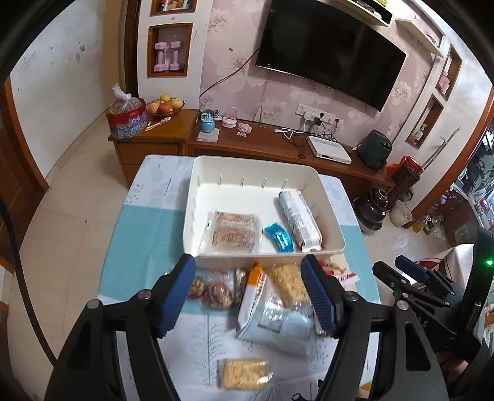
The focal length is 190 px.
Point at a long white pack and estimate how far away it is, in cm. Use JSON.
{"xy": [298, 217], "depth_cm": 42.3}
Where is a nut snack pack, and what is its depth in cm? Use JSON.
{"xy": [213, 291], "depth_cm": 30.2}
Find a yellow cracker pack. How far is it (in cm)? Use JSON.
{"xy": [287, 284], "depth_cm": 31.4}
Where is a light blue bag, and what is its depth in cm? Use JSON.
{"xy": [278, 327], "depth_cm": 28.3}
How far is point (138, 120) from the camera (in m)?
0.812
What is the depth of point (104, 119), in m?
1.713
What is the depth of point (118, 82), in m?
1.755
